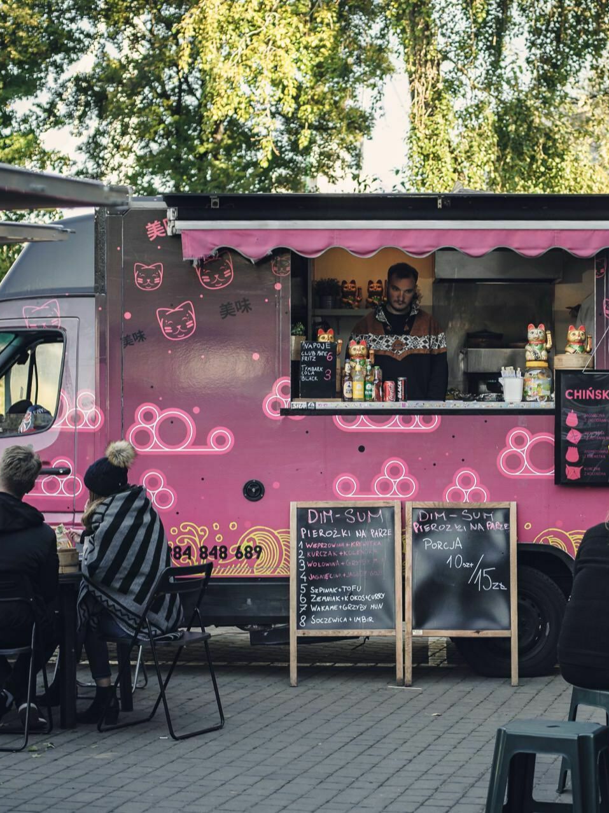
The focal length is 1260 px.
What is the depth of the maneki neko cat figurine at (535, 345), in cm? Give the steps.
Edges: (541, 323), (541, 361)
True size ≈ 27.1 cm
Size in pixels = 361 − 323 = 38 px
Depth = focal length × true size ÷ size in pixels = 1260 × 27.1 ÷ 38 = 898.6 cm
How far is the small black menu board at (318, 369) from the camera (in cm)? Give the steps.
Edges: (318, 341), (318, 399)
True size ≈ 39.3 cm
Size in pixels = 399 − 341 = 58 px
Depth = focal length × true size ÷ size in pixels = 1260 × 39.3 ÷ 58 = 853.8 cm
